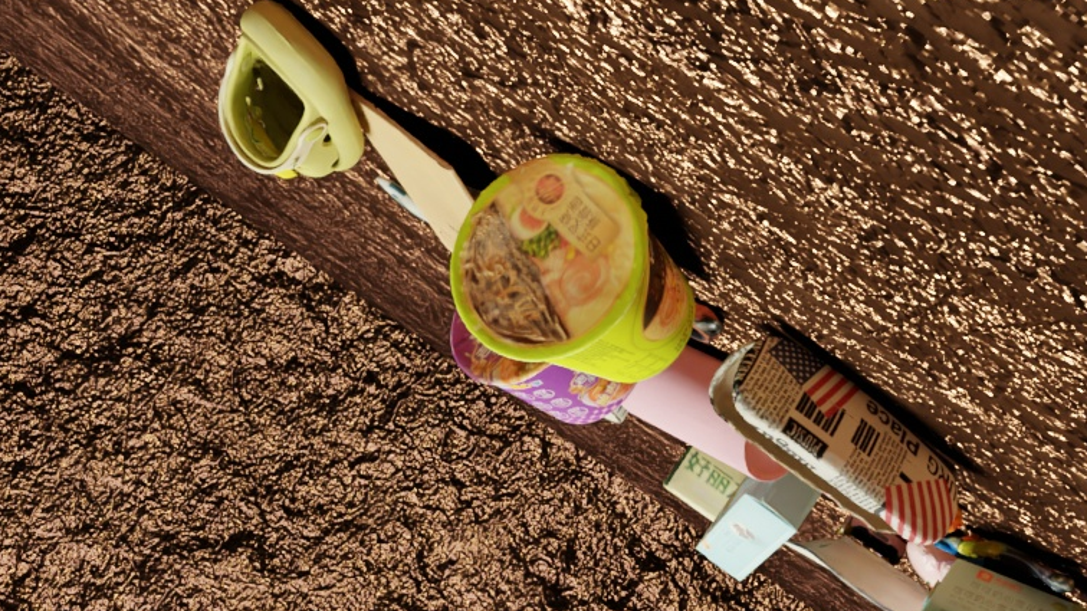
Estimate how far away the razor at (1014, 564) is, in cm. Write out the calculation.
Edges: (946, 536), (1075, 585)
Real size across the view ≈ 9.5 cm
Apparent size = √((1075 − 946)² + (585 − 536)²) = 138 px
Focal length ≈ 1320 px
Depth = focal length × real size ÷ apparent size = 1320 × 9.5 ÷ 138 = 90.9 cm
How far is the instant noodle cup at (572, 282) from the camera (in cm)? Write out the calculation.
Edges: (451, 290), (692, 290)
Real size across the view ≈ 13.4 cm
Apparent size = 692 − 451 = 241 px
Depth = focal length × real size ÷ apparent size = 1320 × 13.4 ÷ 241 = 73.4 cm
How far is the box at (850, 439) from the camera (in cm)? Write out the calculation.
Edges: (728, 356), (960, 528)
Real size across the view ≈ 16.9 cm
Apparent size = √((960 − 728)² + (528 − 356)²) = 289 px
Depth = focal length × real size ÷ apparent size = 1320 × 16.9 ÷ 289 = 77.2 cm
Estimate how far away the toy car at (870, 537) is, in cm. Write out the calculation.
Edges: (846, 520), (905, 556)
Real size across the view ≈ 6.0 cm
Apparent size = √((905 − 846)² + (556 − 520)²) = 69 px
Depth = focal length × real size ÷ apparent size = 1320 × 6.0 ÷ 69 = 114.8 cm
